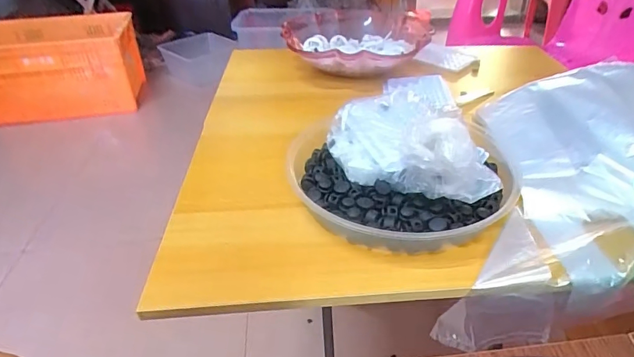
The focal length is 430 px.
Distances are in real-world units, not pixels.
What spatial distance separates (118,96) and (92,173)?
31.6cm

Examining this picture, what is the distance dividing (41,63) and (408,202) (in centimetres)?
153.8

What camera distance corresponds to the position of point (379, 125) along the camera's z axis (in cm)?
43.8

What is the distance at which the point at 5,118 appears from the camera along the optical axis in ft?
5.182

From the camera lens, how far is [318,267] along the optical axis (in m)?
0.378

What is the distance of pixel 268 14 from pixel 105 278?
4.208 ft

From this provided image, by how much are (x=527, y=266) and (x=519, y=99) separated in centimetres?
26.5

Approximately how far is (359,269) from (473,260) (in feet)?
0.334

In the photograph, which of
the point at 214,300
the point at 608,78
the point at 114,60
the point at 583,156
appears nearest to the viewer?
the point at 214,300

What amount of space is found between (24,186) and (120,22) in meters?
0.700

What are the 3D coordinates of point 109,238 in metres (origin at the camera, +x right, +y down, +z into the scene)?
(-0.777, 0.228, 1.714)

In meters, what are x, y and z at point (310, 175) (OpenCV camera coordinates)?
(-0.005, -0.003, 0.462)

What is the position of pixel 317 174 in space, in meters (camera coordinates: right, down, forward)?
(0.003, -0.004, 0.459)

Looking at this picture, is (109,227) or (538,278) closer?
(538,278)

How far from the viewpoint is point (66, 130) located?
168.8cm

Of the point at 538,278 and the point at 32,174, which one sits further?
the point at 32,174

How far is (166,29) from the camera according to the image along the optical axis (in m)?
2.198

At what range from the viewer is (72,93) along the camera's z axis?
5.130 feet

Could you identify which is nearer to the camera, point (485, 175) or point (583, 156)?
point (485, 175)

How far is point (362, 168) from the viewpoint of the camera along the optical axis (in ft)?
1.398

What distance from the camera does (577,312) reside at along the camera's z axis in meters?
0.362

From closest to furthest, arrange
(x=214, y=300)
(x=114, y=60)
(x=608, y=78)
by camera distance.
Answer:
(x=214, y=300) < (x=608, y=78) < (x=114, y=60)

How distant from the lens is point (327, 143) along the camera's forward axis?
486 mm
